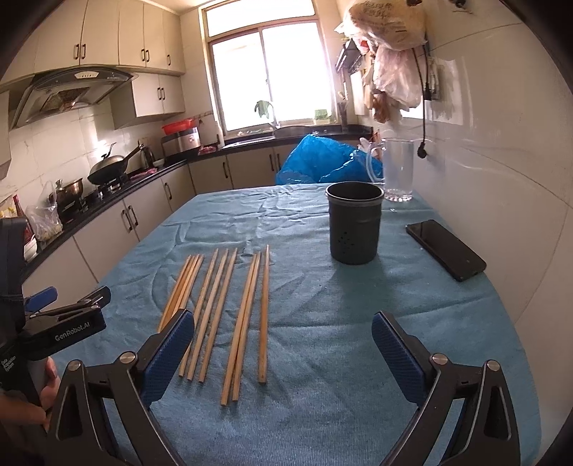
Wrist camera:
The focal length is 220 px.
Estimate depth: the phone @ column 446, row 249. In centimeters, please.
around 28.5 centimeters
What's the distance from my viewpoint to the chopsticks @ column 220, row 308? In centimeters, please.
around 26.3 centimeters
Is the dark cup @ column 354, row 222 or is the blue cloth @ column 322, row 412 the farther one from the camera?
the dark cup
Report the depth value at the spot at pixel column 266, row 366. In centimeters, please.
around 19.0 centimeters
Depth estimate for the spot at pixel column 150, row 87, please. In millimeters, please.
around 1242 millimeters
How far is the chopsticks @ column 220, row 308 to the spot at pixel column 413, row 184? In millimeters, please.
around 847 millimeters
